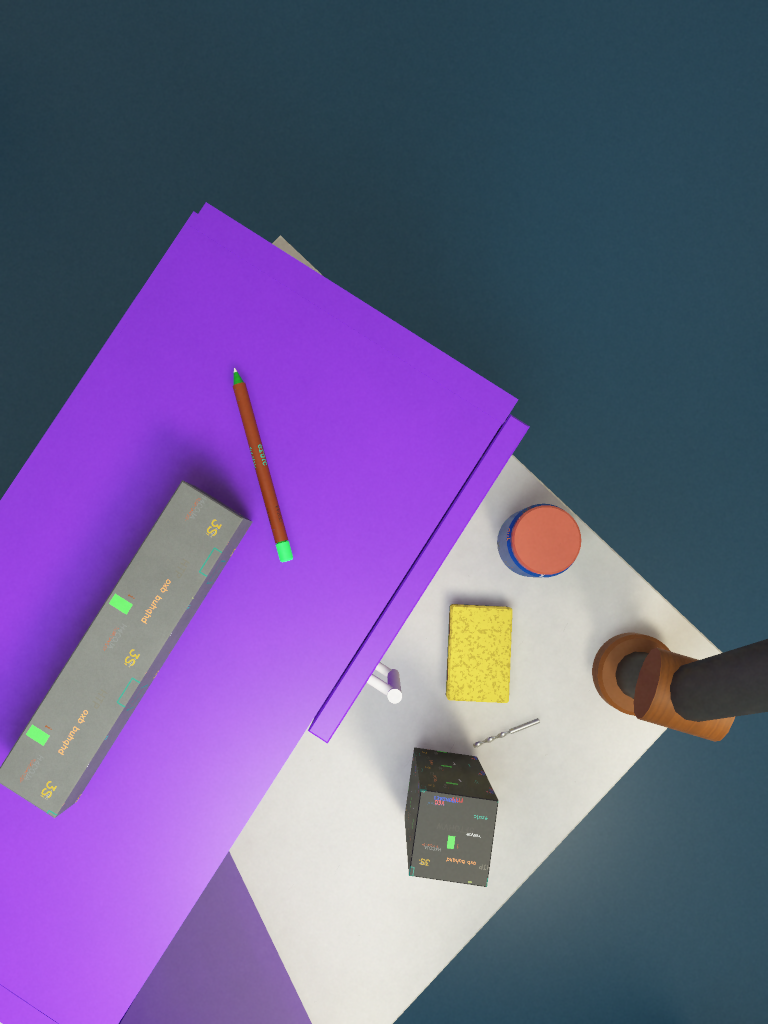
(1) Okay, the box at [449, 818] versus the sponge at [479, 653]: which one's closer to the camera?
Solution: box
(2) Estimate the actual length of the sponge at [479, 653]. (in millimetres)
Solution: 99
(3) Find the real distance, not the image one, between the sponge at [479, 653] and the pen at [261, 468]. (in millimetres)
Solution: 497
